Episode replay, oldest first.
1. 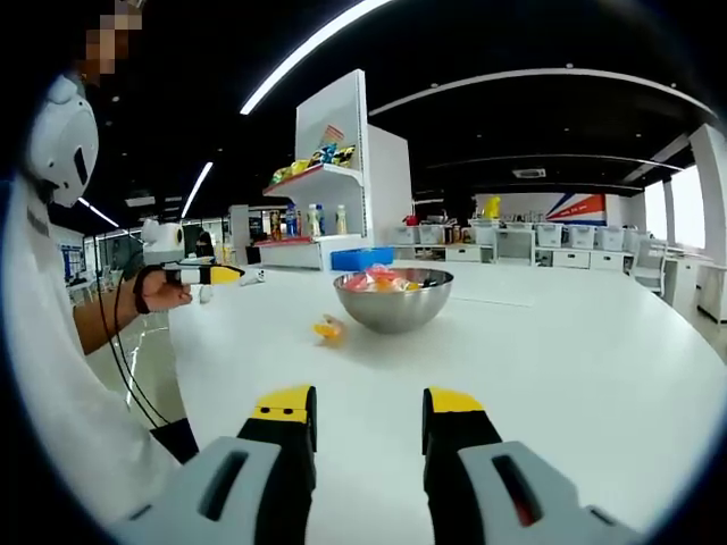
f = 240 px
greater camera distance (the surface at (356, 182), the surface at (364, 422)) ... The surface at (356, 182)
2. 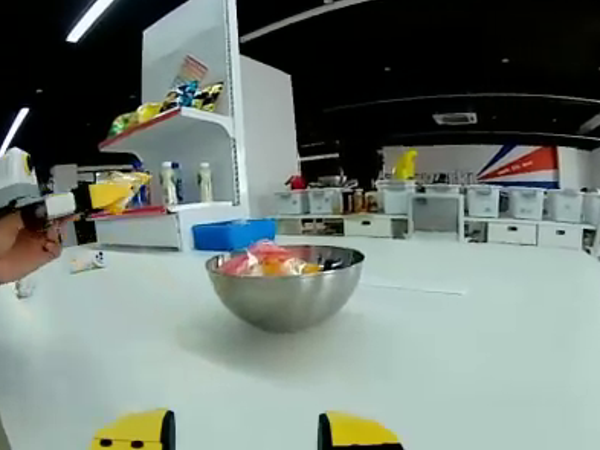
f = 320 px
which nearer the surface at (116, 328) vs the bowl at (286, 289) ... The bowl at (286, 289)
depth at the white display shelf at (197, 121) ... 1182 mm
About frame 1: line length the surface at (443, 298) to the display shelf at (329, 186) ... 1236 mm
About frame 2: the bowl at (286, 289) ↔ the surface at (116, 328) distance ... 273 mm
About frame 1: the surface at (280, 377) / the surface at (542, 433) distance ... 292 mm
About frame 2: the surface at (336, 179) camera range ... 2929 mm
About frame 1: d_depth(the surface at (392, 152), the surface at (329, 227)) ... 1892 mm
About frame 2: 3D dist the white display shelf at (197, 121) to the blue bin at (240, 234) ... 500 mm
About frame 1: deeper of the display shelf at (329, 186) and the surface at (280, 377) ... The display shelf at (329, 186)
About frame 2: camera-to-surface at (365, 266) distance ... 739 mm
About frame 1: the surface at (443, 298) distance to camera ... 341 mm
